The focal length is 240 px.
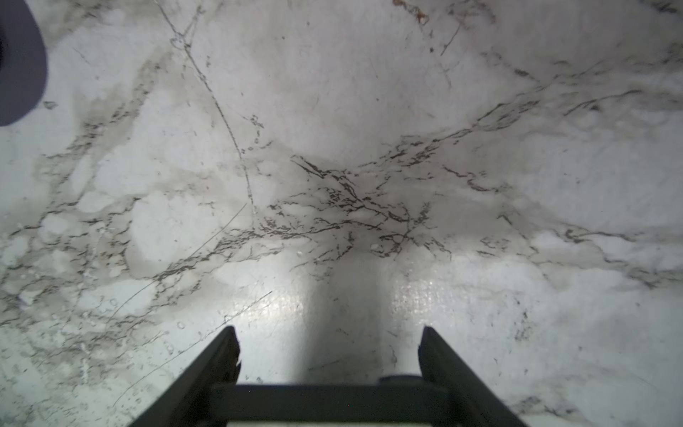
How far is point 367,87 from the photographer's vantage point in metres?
0.120

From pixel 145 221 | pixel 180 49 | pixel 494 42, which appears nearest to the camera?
pixel 494 42

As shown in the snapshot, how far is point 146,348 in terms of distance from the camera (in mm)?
176

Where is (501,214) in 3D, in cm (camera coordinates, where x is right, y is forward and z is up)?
(8.7, 12.3, -0.3)

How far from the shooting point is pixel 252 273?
150 millimetres

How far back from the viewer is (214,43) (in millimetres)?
126

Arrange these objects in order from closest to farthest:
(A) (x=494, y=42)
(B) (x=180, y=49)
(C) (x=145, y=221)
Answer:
1. (A) (x=494, y=42)
2. (B) (x=180, y=49)
3. (C) (x=145, y=221)

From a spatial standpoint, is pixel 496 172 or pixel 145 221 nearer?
pixel 496 172

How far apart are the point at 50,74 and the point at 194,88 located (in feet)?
0.312

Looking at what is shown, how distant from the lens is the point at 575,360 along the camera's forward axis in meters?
0.132

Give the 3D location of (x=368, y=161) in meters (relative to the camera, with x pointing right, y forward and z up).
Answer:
(0.019, 0.127, 0.023)

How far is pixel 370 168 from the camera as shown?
0.127 m

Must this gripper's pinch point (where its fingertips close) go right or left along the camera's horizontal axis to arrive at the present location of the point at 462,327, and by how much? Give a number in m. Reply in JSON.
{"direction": "right", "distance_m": 0.074}

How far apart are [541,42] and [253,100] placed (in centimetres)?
13.9

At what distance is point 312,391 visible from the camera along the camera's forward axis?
0.073m

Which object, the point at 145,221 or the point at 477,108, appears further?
the point at 145,221

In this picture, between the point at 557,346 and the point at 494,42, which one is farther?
the point at 557,346

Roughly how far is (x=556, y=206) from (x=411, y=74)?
9.4 centimetres

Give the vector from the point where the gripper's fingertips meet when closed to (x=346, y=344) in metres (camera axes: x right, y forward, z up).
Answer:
(0.008, 0.055, -0.030)

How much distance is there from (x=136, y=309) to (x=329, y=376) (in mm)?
142

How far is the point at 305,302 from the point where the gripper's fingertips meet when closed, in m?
0.057

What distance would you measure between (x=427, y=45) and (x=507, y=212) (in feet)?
0.285

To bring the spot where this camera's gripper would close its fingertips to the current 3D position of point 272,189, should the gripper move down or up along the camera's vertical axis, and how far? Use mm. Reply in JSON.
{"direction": "up", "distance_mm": 60}

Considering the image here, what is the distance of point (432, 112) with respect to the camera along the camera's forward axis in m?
0.118

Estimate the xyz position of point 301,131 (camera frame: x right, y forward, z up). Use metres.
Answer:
(-0.017, 0.129, 0.038)

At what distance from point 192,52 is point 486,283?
0.650 ft

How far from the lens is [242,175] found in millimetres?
139
